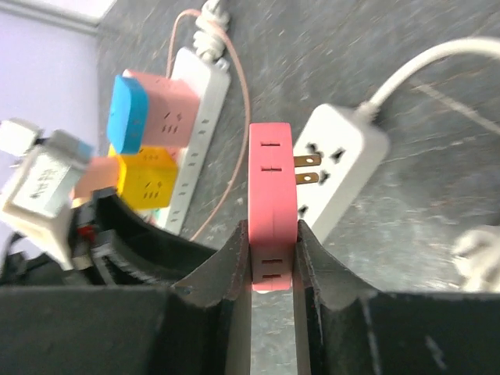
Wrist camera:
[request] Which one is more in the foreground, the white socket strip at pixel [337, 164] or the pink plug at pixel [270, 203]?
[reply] the pink plug
